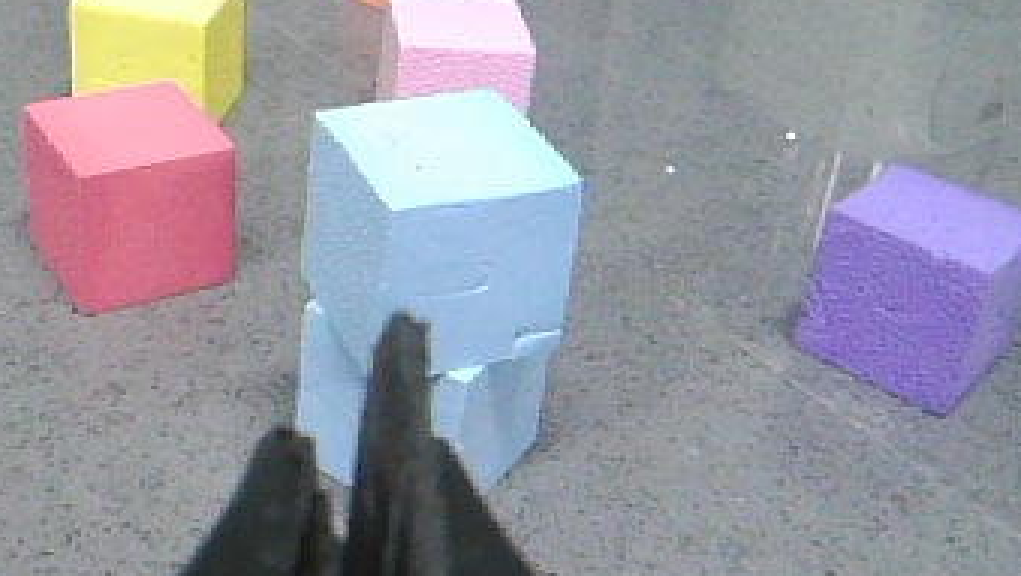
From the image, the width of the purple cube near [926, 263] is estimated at 8.2 cm.
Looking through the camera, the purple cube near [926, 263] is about 51.3 cm away.
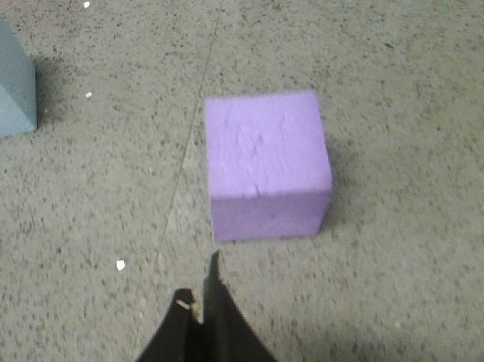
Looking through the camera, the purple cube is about 22.1 cm away.
